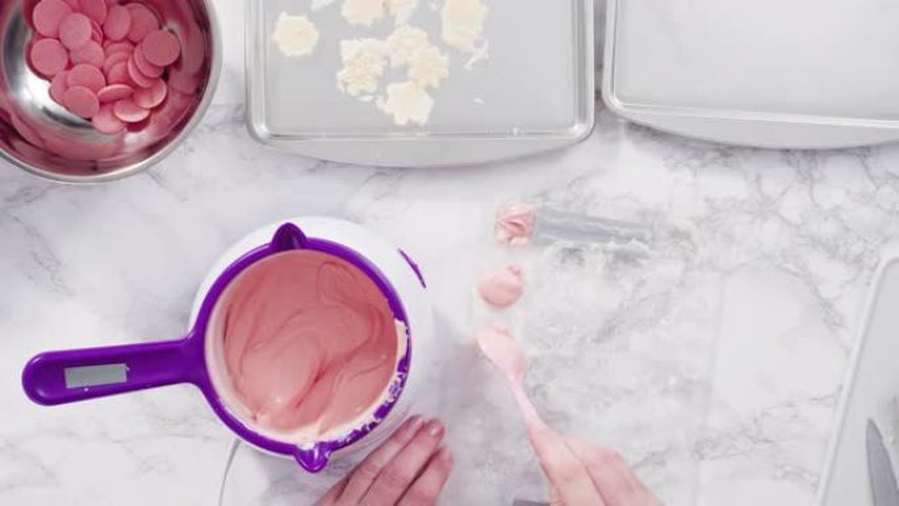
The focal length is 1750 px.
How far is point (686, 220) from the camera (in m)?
1.234
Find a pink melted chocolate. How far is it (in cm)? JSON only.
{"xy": [305, 342], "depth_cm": 118.7}
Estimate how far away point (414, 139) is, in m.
1.212
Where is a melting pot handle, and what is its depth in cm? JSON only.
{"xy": [108, 371], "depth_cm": 109.8}
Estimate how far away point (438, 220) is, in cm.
123.5
